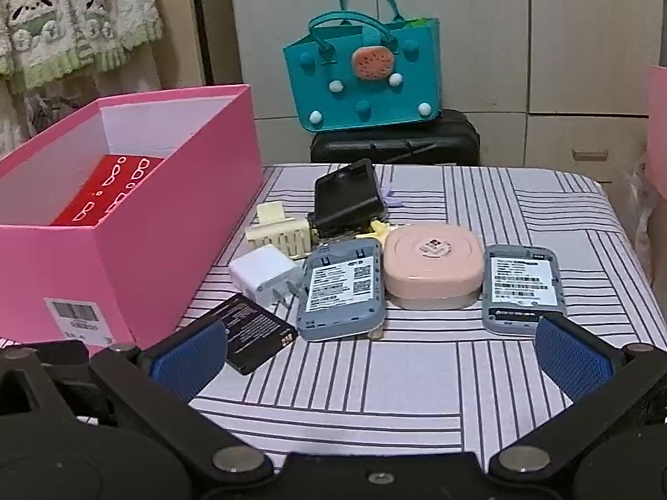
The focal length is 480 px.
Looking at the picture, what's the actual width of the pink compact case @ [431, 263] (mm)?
approximately 69 millimeters
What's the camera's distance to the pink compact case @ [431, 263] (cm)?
approximately 33.0 centimeters
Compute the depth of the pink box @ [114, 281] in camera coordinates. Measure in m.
approximately 0.244 meters
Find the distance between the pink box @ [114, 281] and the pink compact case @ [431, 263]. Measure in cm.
approximately 20.6 centimeters
